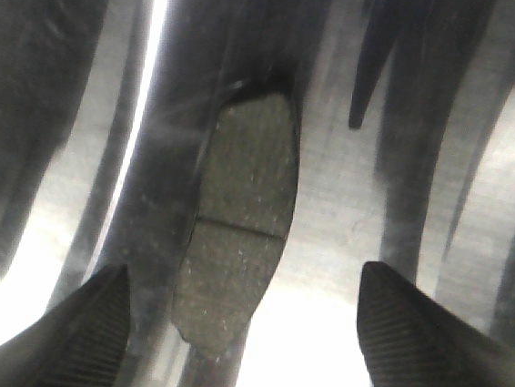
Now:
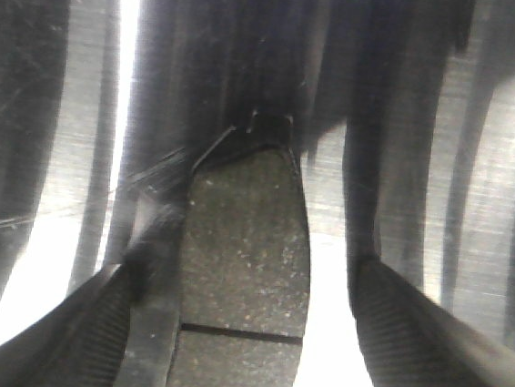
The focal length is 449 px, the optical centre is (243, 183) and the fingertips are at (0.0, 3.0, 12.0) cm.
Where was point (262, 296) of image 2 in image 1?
[258, 202]
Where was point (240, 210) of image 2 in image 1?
[251, 136]
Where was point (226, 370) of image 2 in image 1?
[225, 256]
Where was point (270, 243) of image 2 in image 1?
[269, 163]
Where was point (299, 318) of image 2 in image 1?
[283, 222]
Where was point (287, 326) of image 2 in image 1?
[273, 227]
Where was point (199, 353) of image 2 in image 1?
[208, 241]
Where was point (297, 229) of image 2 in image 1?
[289, 155]
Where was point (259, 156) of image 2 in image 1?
[269, 97]
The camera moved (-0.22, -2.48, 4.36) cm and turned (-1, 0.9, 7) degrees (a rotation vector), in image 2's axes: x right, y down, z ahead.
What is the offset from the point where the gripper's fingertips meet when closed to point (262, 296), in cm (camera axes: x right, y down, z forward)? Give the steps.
Same point in image 1: (258, 202)
Lens distortion: small
Without the rotation = (258, 202) rotated by (1, -0.9, -7) degrees = (253, 193)
Parallax in y = 193 - 296 = -103 px
Pixels from centre = 193 - 183 = 10 px
Depth = (focal length * move down - pixels from centre * move ahead) / parallax = (449 * (-2.48) - 10 * 4.36) / (-103) = (-1113.52 - 43.6) / (-103) = -1157.12 / (-103) = 11.2 cm
Right of the camera = (x - centre x) * depth / focal length = (262 - 243) * 11.2 / 449 = 0.5 cm
Down from the camera = (y - centre y) * depth / focal length = (296 - 183) * 11.2 / 449 = 2.8 cm
From the fingertips = (right, down, depth) - fingertips = (0.5, 2.8, 11.2) - (0.0, 3.0, 12.0) = (0.5, -0.2, -0.8) cm
Between the fingers? yes
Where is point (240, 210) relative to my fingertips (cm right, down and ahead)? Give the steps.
Same point in image 1: (251, 136)
Lens distortion: small
Without the rotation = (251, 136) rotated by (1, -0.9, -7) degrees = (238, 128)
Parallax in y = 128 - 210 = -82 px
Pixels from centre = 128 - 183 = -55 px
Depth = (focal length * move down - pixels from centre * move ahead) / parallax = (449 * (-2.48) - (-55) * 4.36) / (-82) = (-1113.52 - (-239.8)) / (-82) = -873.72 / (-82) = 10.7 cm
Right of the camera = (x - centre x) * depth / focal length = (240 - 243) * 10.7 / 449 = -0.1 cm
Down from the camera = (y - centre y) * depth / focal length = (210 - 183) * 10.7 / 449 = 0.6 cm
From the fingertips = (right, down, depth) - fingertips = (-0.1, 0.6, 10.7) - (0.0, 3.0, 12.0) = (-0.1, -2.4, -1.3) cm
Between the fingers? no
